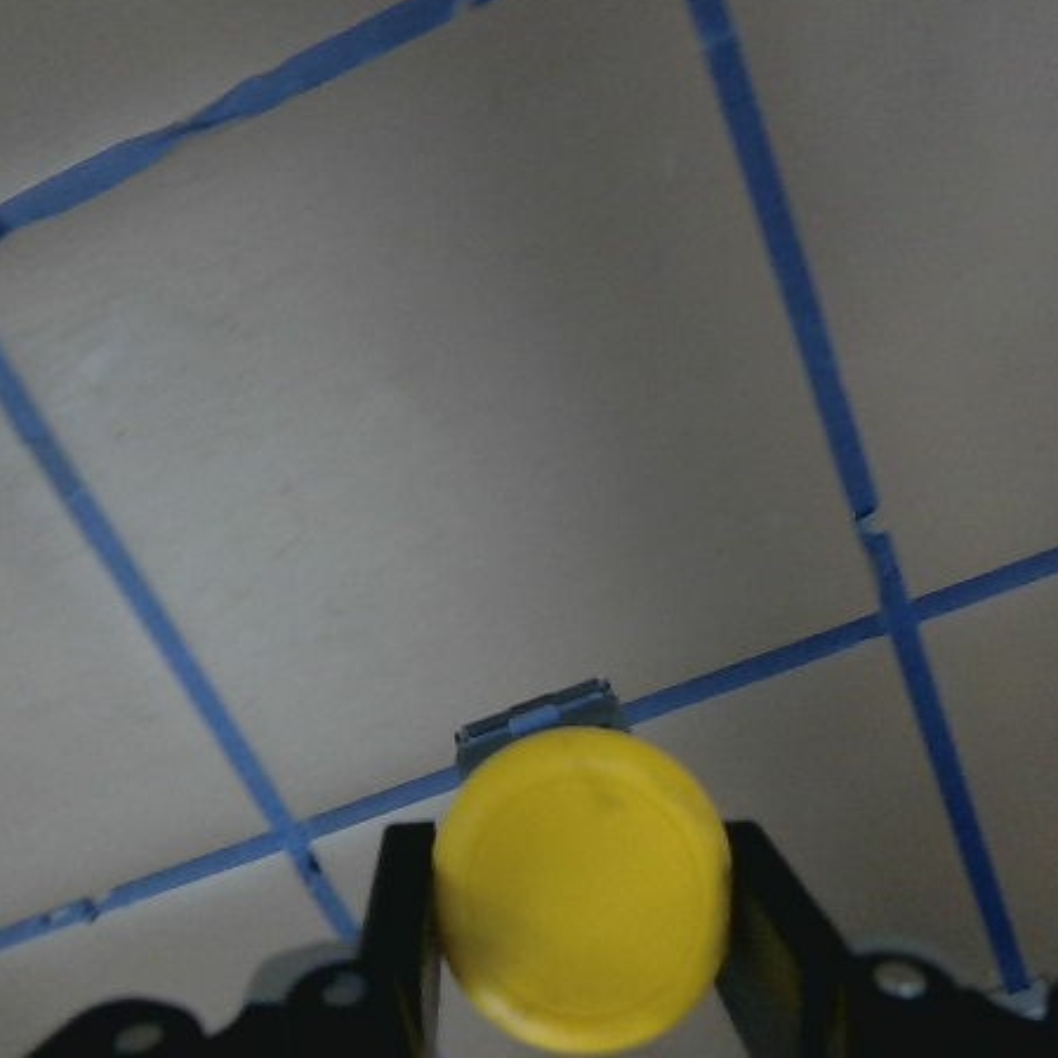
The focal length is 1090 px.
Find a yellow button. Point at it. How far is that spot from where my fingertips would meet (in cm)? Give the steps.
Where the fingertips would meet: pixel (575, 894), depth ≈ 16.0 cm
Yellow button: pixel (578, 844), depth ≈ 13.9 cm
Ahead = object depth - fingertip depth = 13.9 - 16.0 = -2.1 cm
Right of the fingertips ≈ -0.1 cm
Down from the fingertips ≈ -1.4 cm
Total distance = √(ahead² + right² + down²) = √((-2.1)² + (-0.1)² + (-1.4)²) = 2.5 cm
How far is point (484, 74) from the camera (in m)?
0.311
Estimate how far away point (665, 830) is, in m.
0.139
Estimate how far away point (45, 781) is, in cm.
41.5
